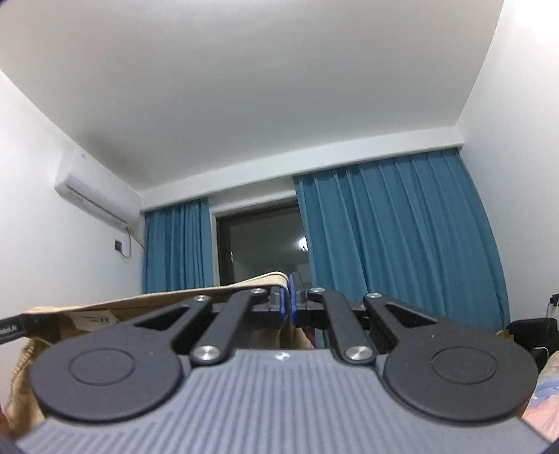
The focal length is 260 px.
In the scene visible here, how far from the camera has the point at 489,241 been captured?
5.420ft

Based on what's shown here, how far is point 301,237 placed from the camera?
2254 millimetres

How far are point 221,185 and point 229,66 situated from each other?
42.89 inches

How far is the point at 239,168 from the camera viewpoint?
219.1 centimetres

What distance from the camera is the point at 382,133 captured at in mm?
2054

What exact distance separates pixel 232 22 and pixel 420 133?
1823 millimetres

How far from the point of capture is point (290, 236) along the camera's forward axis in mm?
2281

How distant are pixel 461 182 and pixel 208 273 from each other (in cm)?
233.3

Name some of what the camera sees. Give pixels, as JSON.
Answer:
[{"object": "pastel bed", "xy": [545, 395]}]

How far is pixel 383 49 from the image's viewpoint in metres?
1.244

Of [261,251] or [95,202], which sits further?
[261,251]

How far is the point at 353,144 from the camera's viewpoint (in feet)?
6.931

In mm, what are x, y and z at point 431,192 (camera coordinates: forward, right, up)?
(1922, 1235, 218)

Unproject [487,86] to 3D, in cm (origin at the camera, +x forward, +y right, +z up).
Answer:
(128.2, 150.2, 98.0)

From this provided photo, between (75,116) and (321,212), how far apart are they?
2.004m

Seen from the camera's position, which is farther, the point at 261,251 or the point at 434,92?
the point at 261,251

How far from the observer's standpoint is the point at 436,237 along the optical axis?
179.7 cm

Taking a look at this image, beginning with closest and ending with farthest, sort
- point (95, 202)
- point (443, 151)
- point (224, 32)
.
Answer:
point (224, 32)
point (95, 202)
point (443, 151)
